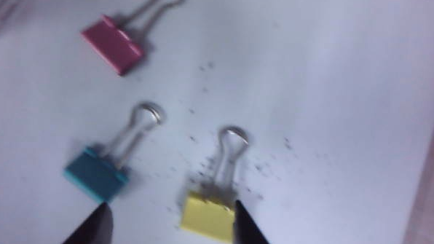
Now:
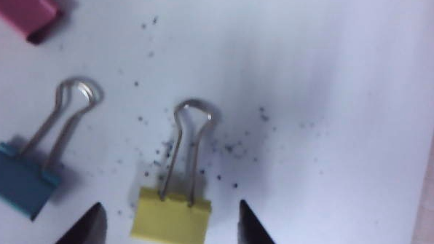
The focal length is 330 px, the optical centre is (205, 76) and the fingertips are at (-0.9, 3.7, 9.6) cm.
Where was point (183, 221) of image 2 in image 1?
[219, 220]
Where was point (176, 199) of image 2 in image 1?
[215, 203]
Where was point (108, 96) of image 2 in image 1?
[170, 118]
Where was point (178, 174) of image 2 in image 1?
[218, 183]
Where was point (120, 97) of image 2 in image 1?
[178, 120]
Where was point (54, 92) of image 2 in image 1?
[130, 112]
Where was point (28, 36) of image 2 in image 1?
[118, 70]
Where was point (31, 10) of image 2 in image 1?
[122, 51]
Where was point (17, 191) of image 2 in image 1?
[98, 184]
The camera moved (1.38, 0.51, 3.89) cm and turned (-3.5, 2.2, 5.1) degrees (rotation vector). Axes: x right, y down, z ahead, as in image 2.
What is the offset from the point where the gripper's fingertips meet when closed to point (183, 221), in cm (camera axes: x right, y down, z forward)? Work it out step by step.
In image 1: (219, 220)
Lens distortion: small
Corrected for the turn = (219, 220) rotated by (3.5, -2.2, -5.1) degrees = (218, 195)
Disparity in x = 218 - 183 = 35 px
Pixels from centre = 218 - 205 = 13 px
Depth = (focal length * move right - pixels from centre * move ahead) / disparity = (330 * 1.38 - 13 * 3.89) / 35 = (455.4 - 50.57) / 35 = 404.83 / 35 = 11.6 cm
Right of the camera = (x - centre x) * depth / focal length = (183 - 205) * 11.6 / 330 = -0.8 cm
Down from the camera = (y - centre y) * depth / focal length = (221 - 76) * 11.6 / 330 = 5.1 cm
Offset = (right, down, depth) - fingertips = (-0.8, 5.1, 11.6) - (-0.9, 3.7, 9.6) = (0.1, 1.4, 2.0) cm
If I closed now, would that point be between the fingertips? no
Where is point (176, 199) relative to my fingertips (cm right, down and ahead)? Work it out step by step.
In image 1: (215, 203)
Lens distortion: small
Corrected for the turn = (215, 203) rotated by (3.5, -2.2, -5.1) degrees = (212, 179)
Disparity in x = 212 - 176 = 36 px
Pixels from centre = 212 - 205 = 7 px
Depth = (focal length * move right - pixels from centre * move ahead) / disparity = (330 * 1.38 - 7 * 3.89) / 36 = (455.4 - 27.23) / 36 = 428.17 / 36 = 11.9 cm
Right of the camera = (x - centre x) * depth / focal length = (176 - 205) * 11.9 / 330 = -1.0 cm
Down from the camera = (y - centre y) * depth / focal length = (199 - 76) * 11.9 / 330 = 4.4 cm
Offset = (right, down, depth) - fingertips = (-1.0, 4.4, 11.9) - (-0.9, 3.7, 9.6) = (-0.1, 0.7, 2.3) cm
If I closed now, would that point be between the fingertips? no
